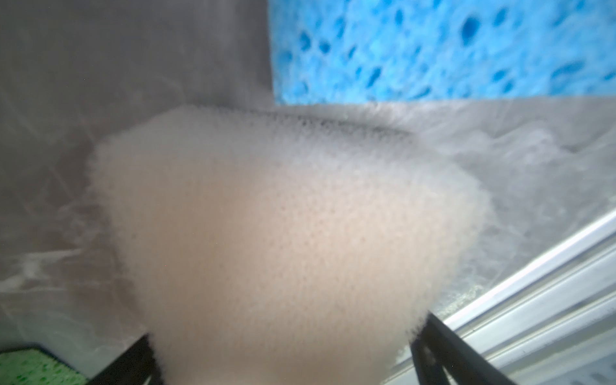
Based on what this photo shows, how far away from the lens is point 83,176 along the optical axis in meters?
0.062

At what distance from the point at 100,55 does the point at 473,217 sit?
0.366 ft

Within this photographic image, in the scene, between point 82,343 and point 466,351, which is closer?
point 466,351

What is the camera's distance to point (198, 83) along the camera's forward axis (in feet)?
0.169

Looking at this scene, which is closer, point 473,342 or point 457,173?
point 457,173

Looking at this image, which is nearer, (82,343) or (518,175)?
(518,175)

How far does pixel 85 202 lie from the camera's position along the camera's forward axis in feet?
0.215

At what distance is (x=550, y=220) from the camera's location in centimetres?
7.5

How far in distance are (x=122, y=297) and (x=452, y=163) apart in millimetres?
128

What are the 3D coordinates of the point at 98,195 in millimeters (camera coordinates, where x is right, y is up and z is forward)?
(-65, -1, 64)

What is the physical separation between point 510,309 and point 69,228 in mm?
174

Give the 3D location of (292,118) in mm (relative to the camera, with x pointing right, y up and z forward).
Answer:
(-4, 18, 57)

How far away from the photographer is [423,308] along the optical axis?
0.087m

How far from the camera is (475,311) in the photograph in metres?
0.099

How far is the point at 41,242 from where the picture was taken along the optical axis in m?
0.072

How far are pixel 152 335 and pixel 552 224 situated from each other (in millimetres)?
139

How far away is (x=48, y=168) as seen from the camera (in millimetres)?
60
